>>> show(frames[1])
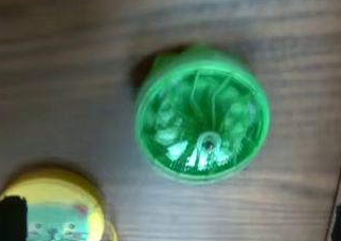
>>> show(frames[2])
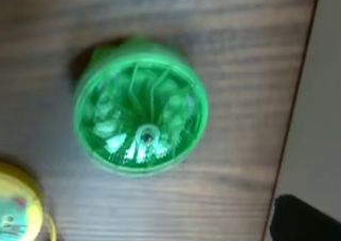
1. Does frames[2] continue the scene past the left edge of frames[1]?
no
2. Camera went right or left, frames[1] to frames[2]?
right
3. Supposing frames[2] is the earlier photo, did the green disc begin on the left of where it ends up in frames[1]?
yes
